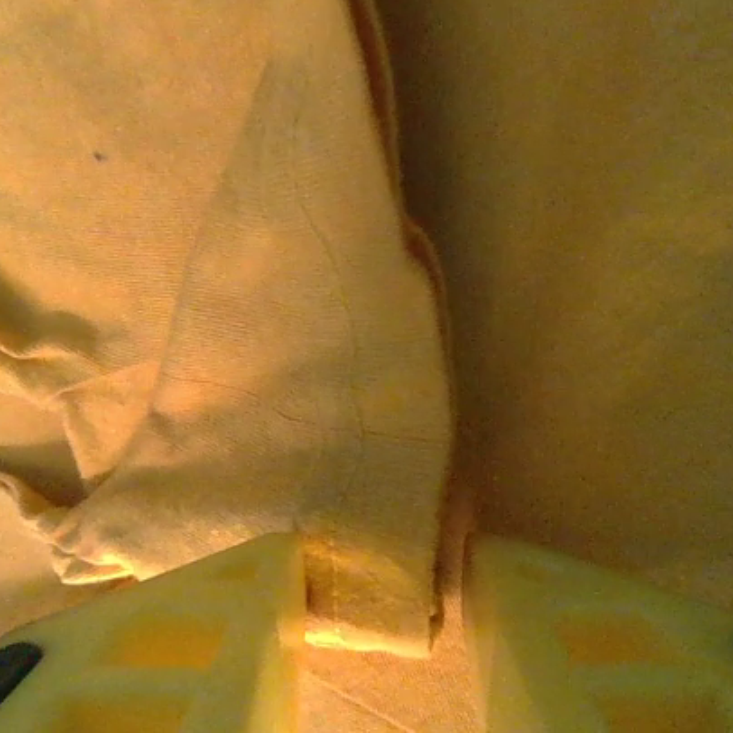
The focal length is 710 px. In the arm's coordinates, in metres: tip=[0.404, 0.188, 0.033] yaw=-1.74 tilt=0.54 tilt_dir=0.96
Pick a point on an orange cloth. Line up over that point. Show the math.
Orange cloth: at (334, 408)
Spot straight below the gripper: (383, 569)
Offset right in the picture: about -0.009 m
Offset up in the picture: about 0.019 m
Picture right, in the arm's axes = (cos(yaw), sin(yaw)) = (cos(-1.74), sin(-1.74)) = (-0.168, -0.986)
Picture up, in the arm's axes = (-sin(yaw), cos(yaw)) = (0.986, -0.168)
Move = offset right * picture right + offset up * picture up = -0.009 * (-0.168, -0.986) + 0.019 * (0.986, -0.168) = (0.020, 0.006) m
Goal = tip + move = (0.404, 0.188) + (0.020, 0.006) = (0.424, 0.194) m
Length of the move = sqrt(0.020^2 + 0.006^2) = 0.021 m
Lined up before the move (within 0.02 m)? 0.021 >= 0.02, so no
